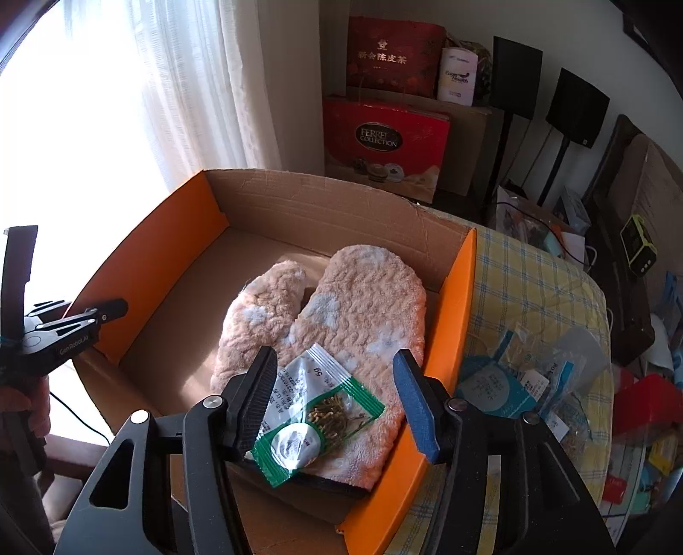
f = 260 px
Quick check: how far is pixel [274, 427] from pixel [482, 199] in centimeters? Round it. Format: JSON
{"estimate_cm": 96}
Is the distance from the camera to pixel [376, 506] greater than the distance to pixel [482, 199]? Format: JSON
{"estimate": false}
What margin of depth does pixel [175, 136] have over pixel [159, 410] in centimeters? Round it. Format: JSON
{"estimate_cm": 15}
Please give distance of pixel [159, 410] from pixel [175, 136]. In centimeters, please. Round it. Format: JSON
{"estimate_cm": 41}
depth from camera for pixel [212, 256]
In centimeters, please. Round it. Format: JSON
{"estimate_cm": 30}
